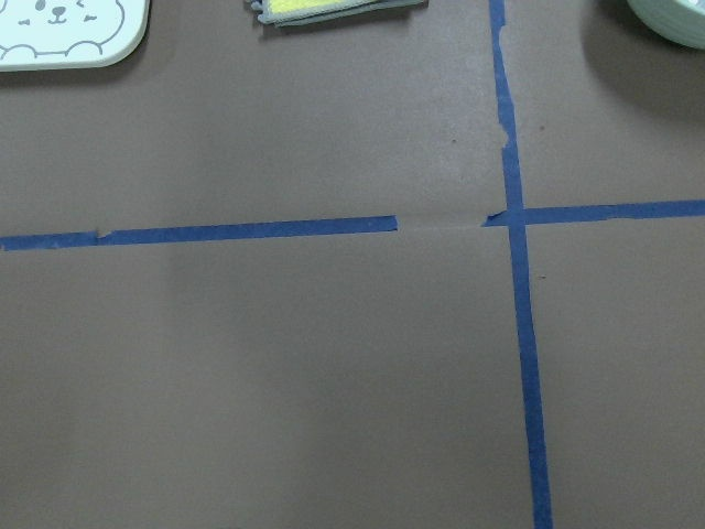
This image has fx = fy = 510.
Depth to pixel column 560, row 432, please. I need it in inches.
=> about 11.1 in
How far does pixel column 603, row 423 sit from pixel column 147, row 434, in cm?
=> about 26.2 cm
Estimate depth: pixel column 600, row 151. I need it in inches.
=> about 12.3 in
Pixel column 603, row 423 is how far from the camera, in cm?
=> about 28.1 cm
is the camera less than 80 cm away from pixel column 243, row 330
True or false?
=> true
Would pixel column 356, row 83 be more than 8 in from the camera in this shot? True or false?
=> true
